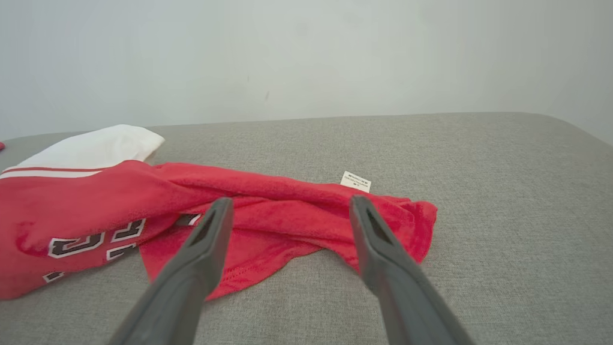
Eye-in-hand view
The z-distance from the camera to the surface at 572,327 is 16.2 centimeters.
The z-distance from the camera to the garment located at 169,223 is 22.7 centimeters.
The vector from the surface at 444,187 to the garment located at 169,223 has a length of 24.4 centimeters.
The surface at 344,54 sits 60.0 centimeters from the camera.
Straight-line distance, the surface at 8,182 to the surface at 12,70: 66.0 centimeters.
Comparing the surface at 444,187 and the surface at 162,195, the smaller distance from the camera belongs to the surface at 162,195.
In camera coordinates, the surface at 318,220 has a depth of 20.7 centimeters.
The distance between the lens and the surface at 12,70 is 66.0 centimeters.
